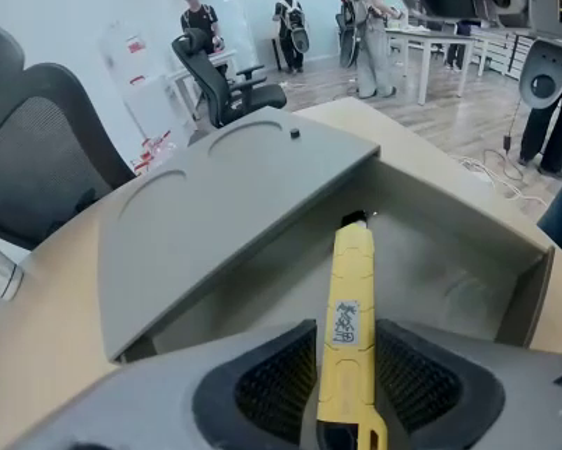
Pixel column 278, row 199 appears at a camera distance of 0.15 m.
From the camera, pixel column 448, row 41 is more distant than the knife at column 347, row 324 by 1.16 m.
Looking through the camera, pixel column 297, row 64 is about 3.47 m away.
Ranking pixel column 503, row 171 and pixel column 306, row 95 by depth, the farther comes out as pixel column 306, row 95.
